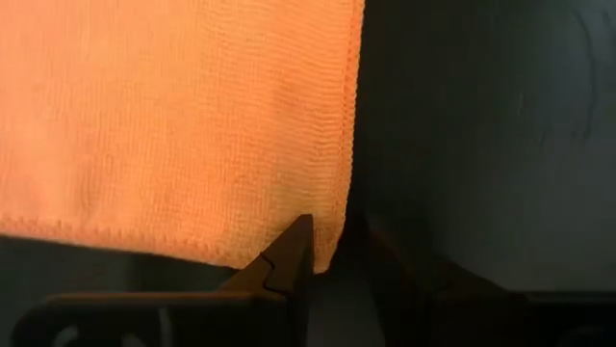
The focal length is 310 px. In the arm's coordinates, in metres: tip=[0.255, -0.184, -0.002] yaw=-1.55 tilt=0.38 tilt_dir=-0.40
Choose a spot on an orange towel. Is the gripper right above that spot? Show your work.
Orange towel: at (178, 99)
Going straight down, the gripper lands at: (339, 230)
Offset right in the image: about -0.053 m
Offset up in the image: about 0.044 m
Image right, in the arm's axes = (cos(yaw), sin(yaw)) = (cos(-1.55), sin(-1.55)) = (0.021, -1.000)
Image up, in the arm's axes = (-sin(yaw), cos(yaw)) = (1.000, 0.021)
Move = offset right * image right + offset up * image up = -0.053 * (0.021, -1.000) + 0.044 * (1.000, 0.021) = (0.043, 0.054) m
New position = tip + move = (0.255, -0.184) + (0.043, 0.054) = (0.298, -0.130) m
Length of the move = sqrt(0.043^2 + 0.054^2) = 0.069 m
Lined up (within 0.02 m)? 0.069 >= 0.02, so no
